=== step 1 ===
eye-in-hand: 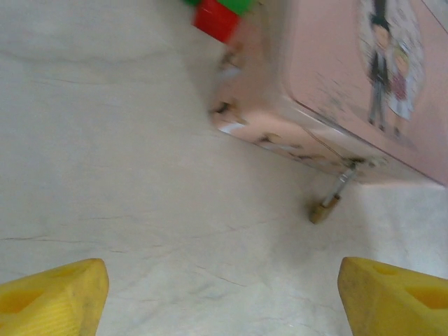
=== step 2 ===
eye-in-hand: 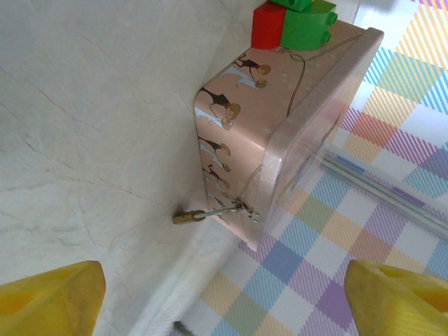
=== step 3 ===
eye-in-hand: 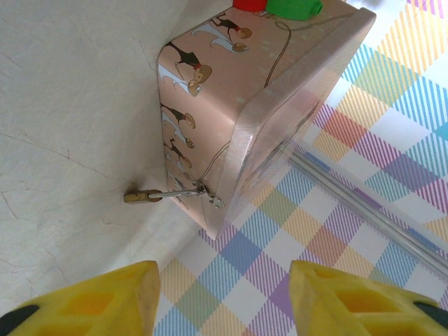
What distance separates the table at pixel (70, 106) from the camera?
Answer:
approx. 15.2 cm
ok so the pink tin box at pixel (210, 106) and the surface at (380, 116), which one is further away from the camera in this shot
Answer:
the surface at (380, 116)
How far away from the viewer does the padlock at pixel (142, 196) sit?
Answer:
approx. 26.0 cm
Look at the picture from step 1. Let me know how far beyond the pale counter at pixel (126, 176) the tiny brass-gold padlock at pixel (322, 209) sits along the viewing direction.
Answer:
approx. 7.6 cm
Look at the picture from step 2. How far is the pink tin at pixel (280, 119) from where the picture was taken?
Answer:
approx. 19.5 cm
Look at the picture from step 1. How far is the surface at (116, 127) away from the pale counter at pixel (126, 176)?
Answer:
approx. 3.4 cm
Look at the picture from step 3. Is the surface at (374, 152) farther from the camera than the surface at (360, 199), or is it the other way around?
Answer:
the surface at (360, 199)
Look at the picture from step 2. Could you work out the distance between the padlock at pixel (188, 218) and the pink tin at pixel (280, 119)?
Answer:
approx. 15.5 cm
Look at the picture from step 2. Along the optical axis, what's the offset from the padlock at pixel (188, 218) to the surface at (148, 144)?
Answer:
approx. -9.4 cm
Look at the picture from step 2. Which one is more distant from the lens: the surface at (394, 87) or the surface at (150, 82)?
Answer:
the surface at (394, 87)
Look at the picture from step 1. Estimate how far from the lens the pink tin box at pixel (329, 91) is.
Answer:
approx. 17.9 cm
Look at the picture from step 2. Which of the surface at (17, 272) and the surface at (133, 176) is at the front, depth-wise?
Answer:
the surface at (17, 272)
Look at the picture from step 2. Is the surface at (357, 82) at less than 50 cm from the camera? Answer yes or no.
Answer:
yes
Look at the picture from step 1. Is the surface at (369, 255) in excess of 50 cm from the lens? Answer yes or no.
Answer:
no
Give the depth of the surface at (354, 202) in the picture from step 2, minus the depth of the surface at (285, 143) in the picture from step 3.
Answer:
54.3 cm
